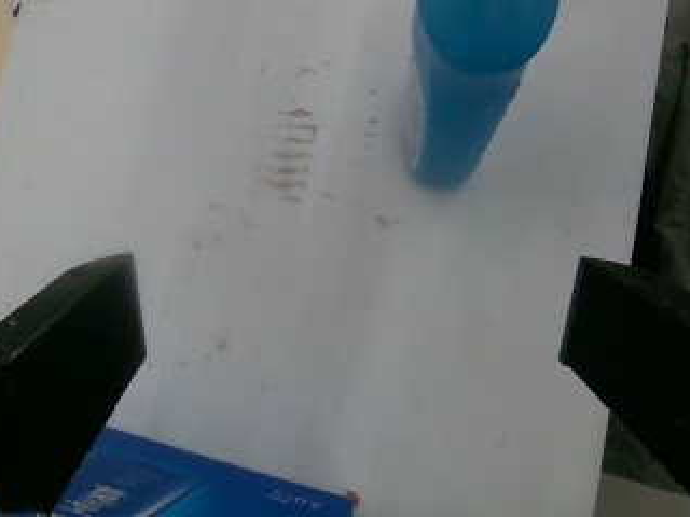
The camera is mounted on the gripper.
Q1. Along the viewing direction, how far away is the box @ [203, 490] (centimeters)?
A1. 26.8 cm.

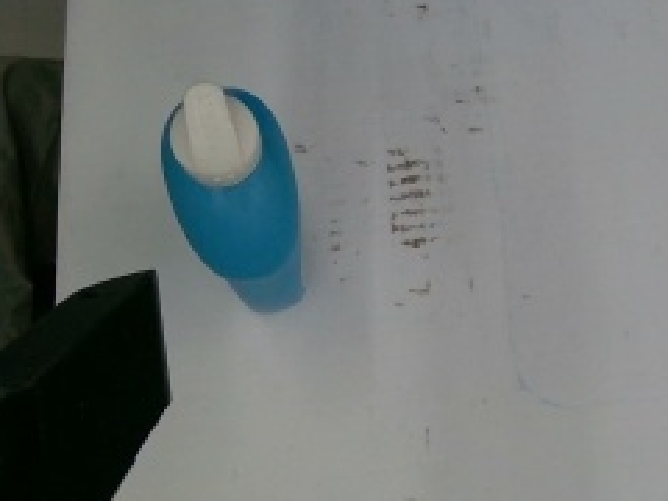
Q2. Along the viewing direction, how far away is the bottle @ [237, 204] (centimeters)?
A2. 24.7 cm.

